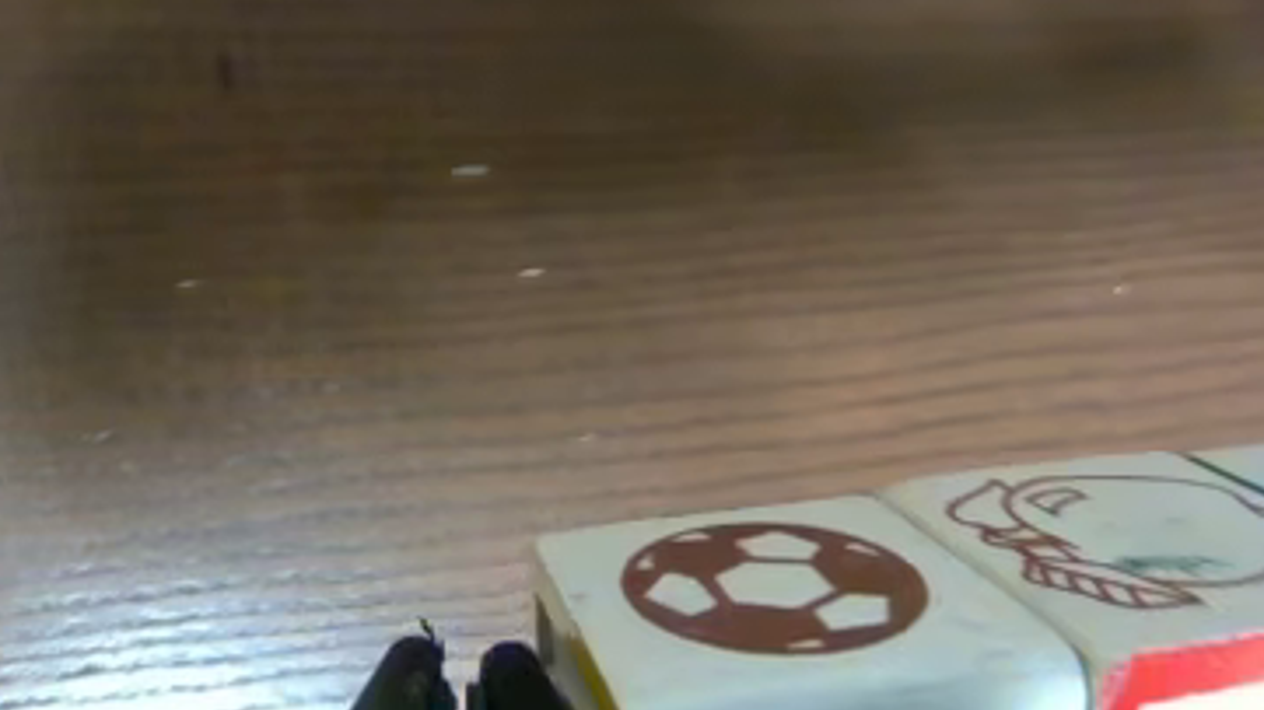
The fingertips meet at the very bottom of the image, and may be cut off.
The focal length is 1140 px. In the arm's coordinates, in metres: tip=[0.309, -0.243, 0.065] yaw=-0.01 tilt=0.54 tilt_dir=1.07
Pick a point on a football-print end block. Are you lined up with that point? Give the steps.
Football-print end block: pixel (810, 683)
Going straight down, the gripper lands at: (321, 540)
Gap right in the picture ≈ 0.018 m
Gap up in the picture ≈ 0.008 m (as if seen from straight overhead; perspective puts the point's pixel below the landing spot)
Picture right, in the arm's axes = (cos(yaw), sin(yaw)) = (cos(-0.01), sin(-0.01)) = (1.000, -0.010)
Picture up, in the arm's axes = (-sin(yaw), cos(yaw)) = (0.010, 1.000)
Move = gap right × picture right + gap up × picture up = 0.018 × (1.000, -0.010) + 0.008 × (0.010, 1.000) = (0.018, 0.008) m
New position = tip + move = (0.309, -0.243) + (0.018, 0.008) = (0.327, -0.235) m
Length of the move = √(0.018² + 0.008²) = 0.01970 m
Lined up (within 0.02 m)? 0.01970 < 0.02, so yes
